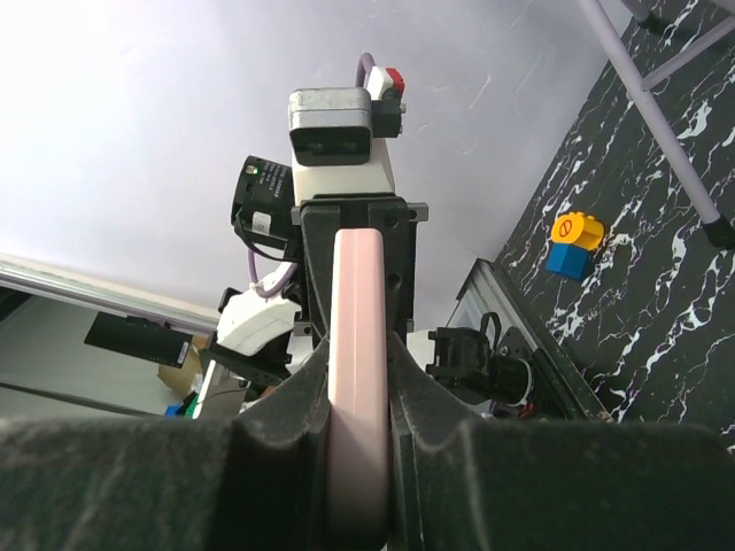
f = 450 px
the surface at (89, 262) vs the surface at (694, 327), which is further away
the surface at (89, 262)
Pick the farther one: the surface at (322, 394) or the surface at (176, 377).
the surface at (176, 377)
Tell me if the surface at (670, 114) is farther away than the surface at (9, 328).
no
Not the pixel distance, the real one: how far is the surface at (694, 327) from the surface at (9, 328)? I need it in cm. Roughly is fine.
403 cm
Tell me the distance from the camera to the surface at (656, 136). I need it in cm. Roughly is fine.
38 cm
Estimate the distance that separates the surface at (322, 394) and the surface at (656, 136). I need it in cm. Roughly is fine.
41 cm
